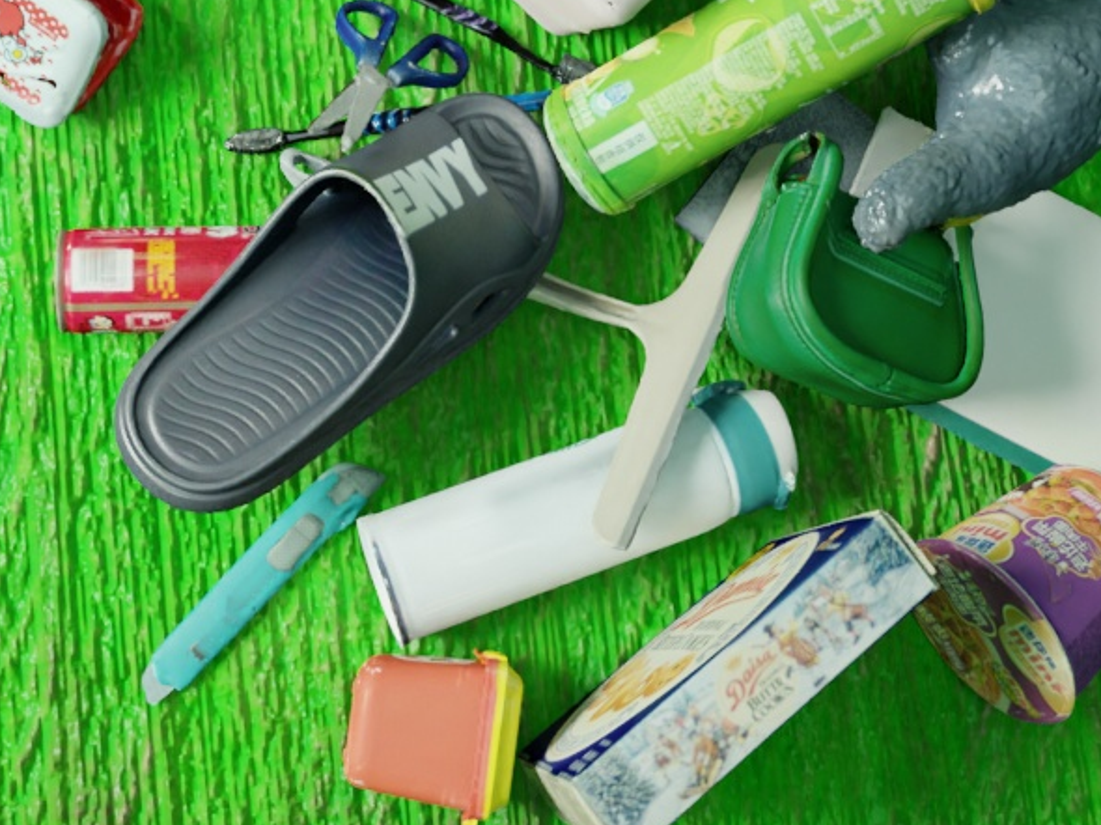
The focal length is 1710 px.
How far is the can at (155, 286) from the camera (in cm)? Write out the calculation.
Edge pixels: (60, 241), (253, 237)
True size across the line of sight ≈ 9.7 cm
Size in pixels = √((253 − 60)² + (241 − 237)²) = 193 px
Distance = focal length × true size / size in pixels = 1710 × 9.7 / 193 = 85.9 cm
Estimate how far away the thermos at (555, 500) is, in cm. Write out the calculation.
Edge pixels: (372, 583), (790, 428)
True size across the line of sight ≈ 22.6 cm
Size in pixels = √((790 − 372)² + (583 − 428)²) = 446 px
Distance = focal length × true size / size in pixels = 1710 × 22.6 / 446 = 86.7 cm
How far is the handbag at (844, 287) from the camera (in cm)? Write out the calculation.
Edge pixels: (735, 262), (984, 353)
True size across the line of sight ≈ 13.3 cm
Size in pixels = √((984 − 735)² + (353 − 262)²) = 265 px
Distance = focal length × true size / size in pixels = 1710 × 13.3 / 265 = 85.8 cm
